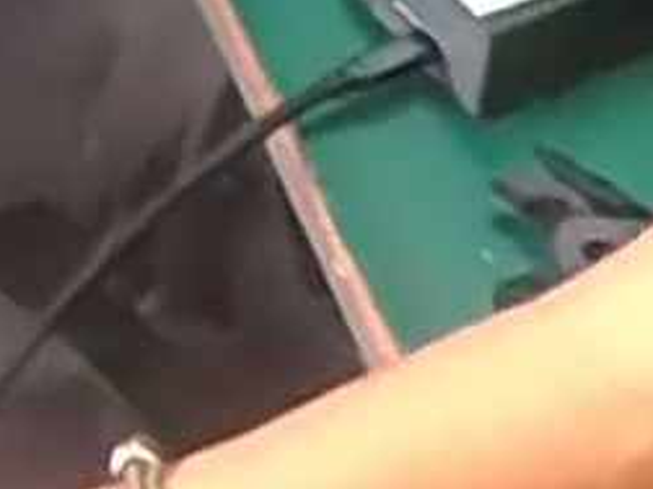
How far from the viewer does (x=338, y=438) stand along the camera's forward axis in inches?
11.54

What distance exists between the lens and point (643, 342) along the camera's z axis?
292mm

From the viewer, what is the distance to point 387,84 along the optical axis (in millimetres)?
531

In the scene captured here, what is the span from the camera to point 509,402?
0.951 feet

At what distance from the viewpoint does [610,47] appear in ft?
1.795

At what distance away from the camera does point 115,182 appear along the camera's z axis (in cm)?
136.6

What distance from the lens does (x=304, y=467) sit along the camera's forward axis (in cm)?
29.2
